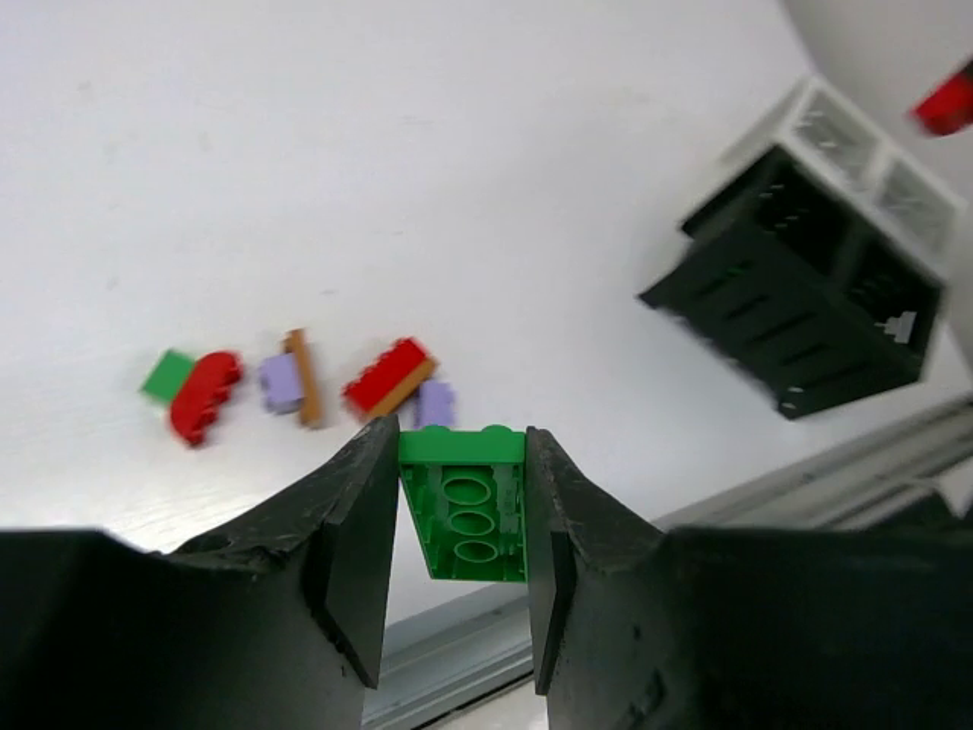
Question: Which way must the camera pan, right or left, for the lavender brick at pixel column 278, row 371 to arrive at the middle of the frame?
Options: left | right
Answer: left

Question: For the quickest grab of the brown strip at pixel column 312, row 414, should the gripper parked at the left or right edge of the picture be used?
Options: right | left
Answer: left

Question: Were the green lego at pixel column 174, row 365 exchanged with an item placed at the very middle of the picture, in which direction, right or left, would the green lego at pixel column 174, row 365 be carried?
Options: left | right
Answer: right

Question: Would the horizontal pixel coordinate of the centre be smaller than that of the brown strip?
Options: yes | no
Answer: no

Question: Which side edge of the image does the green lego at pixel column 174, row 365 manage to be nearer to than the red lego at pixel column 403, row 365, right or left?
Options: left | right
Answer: left

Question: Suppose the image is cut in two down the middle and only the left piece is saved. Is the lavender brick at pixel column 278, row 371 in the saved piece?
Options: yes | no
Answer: yes

